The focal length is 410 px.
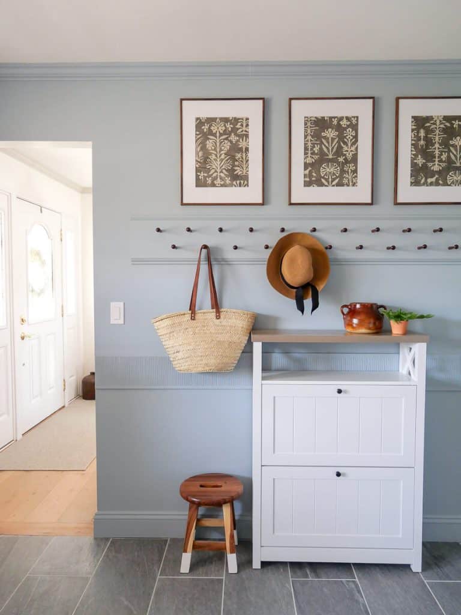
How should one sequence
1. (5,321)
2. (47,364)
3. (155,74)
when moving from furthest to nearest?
(47,364), (5,321), (155,74)

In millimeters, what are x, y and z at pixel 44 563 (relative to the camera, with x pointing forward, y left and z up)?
(1967, 881, -1214)

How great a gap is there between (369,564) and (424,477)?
527 mm

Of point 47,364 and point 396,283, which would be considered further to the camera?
point 47,364

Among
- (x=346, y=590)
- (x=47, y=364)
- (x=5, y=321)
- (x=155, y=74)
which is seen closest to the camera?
(x=346, y=590)

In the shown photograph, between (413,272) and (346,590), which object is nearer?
(346,590)

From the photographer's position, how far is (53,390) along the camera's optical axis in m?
4.21

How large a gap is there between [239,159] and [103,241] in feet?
2.70

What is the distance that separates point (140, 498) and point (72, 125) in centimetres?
198

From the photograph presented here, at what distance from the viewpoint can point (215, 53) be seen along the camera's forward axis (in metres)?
2.02

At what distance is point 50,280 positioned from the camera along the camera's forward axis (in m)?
4.18

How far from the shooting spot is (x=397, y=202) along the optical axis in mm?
2104

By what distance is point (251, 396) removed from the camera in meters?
2.21

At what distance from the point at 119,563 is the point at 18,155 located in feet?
10.4

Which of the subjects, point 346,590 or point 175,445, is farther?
point 175,445

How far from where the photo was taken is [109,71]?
2117 mm

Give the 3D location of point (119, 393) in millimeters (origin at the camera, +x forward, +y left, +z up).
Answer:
(2199, 587, -457)

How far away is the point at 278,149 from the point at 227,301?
0.82 m

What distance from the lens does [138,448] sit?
2.20 metres

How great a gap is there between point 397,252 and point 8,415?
3.18m

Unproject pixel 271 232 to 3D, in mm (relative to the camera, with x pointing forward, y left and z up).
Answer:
(2141, -212, 386)

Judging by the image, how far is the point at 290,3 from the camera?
1641mm

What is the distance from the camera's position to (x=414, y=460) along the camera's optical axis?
74.8 inches
